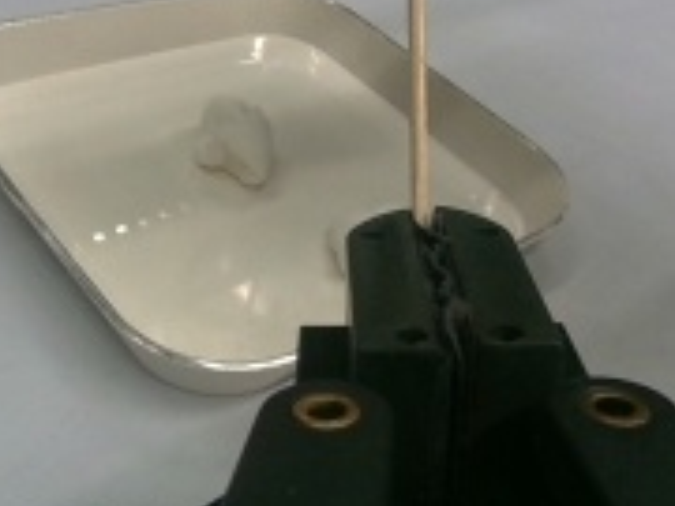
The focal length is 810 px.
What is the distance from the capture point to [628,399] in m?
0.075

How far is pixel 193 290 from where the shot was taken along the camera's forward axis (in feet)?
0.685

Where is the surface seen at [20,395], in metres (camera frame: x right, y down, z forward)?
(-0.069, 0.031, 0.177)

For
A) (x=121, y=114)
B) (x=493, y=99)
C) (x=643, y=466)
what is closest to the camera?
(x=643, y=466)

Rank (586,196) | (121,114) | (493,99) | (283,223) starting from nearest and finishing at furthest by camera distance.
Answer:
1. (283,223)
2. (121,114)
3. (586,196)
4. (493,99)

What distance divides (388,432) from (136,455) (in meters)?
0.116

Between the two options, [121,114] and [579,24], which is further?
[579,24]

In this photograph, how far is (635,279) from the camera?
25.4cm

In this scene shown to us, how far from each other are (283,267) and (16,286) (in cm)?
6.8

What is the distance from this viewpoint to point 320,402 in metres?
0.074

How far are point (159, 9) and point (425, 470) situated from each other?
23.5cm

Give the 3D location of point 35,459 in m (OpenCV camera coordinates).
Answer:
(-0.062, 0.042, 0.167)

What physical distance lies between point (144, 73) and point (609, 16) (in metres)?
0.245

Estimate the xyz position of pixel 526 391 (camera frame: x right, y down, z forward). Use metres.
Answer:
(0.018, 0.013, 0.078)

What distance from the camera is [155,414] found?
181 mm

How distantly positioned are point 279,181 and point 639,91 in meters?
0.187

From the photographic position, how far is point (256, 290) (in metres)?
0.213

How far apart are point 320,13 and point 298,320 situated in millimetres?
145

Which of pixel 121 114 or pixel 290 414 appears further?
pixel 121 114

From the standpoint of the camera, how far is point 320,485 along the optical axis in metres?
0.064

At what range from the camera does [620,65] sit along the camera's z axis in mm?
365

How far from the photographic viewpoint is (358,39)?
299 millimetres
